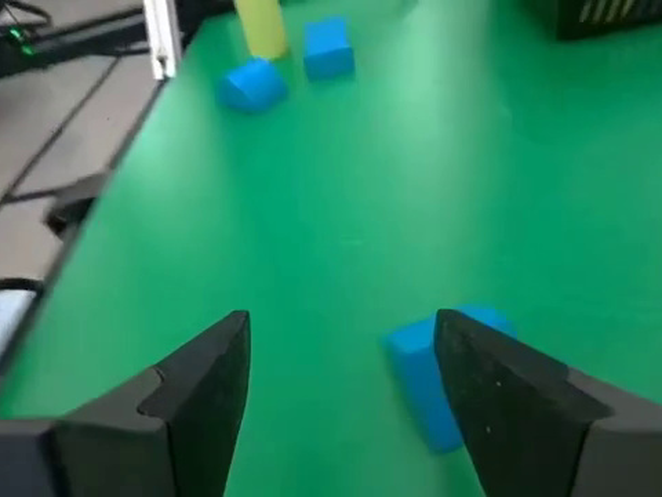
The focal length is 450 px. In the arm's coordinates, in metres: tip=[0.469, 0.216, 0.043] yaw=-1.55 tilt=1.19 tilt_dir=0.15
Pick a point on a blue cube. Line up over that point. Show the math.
Blue cube: at (328, 60)
Spot straight below the gripper: (373, 403)
Error right in the image ≈ 0.001 m
Error up in the image ≈ 0.220 m
Image right, in the arm's axes = (cos(yaw), sin(yaw)) = (cos(-1.55), sin(-1.55)) = (0.021, -1.000)
Image up, in the arm's axes = (-sin(yaw), cos(yaw)) = (1.000, 0.021)
Move = error right · image right + error up · image up = 0.001 · (0.021, -1.000) + 0.220 · (1.000, 0.021) = (0.220, 0.004) m
New position = tip + move = (0.469, 0.216) + (0.220, 0.004) = (0.689, 0.220) m
Length of the move = √(0.220² + 0.004²) = 0.220 m
Lined up before moving (within 0.02 m)? 0.220 ≥ 0.02, so no
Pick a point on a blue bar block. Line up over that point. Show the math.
Blue bar block: at (251, 87)
Spot straight below the gripper: (373, 403)
Error right in the image ≈ -0.046 m
Error up in the image ≈ 0.194 m
Image right, in the arm's axes = (cos(yaw), sin(yaw)) = (cos(-1.55), sin(-1.55)) = (0.021, -1.000)
Image up, in the arm's axes = (-sin(yaw), cos(yaw)) = (1.000, 0.021)
Move = error right · image right + error up · image up = -0.046 · (0.021, -1.000) + 0.194 · (1.000, 0.021) = (0.193, 0.050) m
New position = tip + move = (0.469, 0.216) + (0.193, 0.050) = (0.662, 0.266) m
Length of the move = √(0.193² + 0.050²) = 0.199 m
Lined up before moving (within 0.02 m)? 0.199 ≥ 0.02, so no
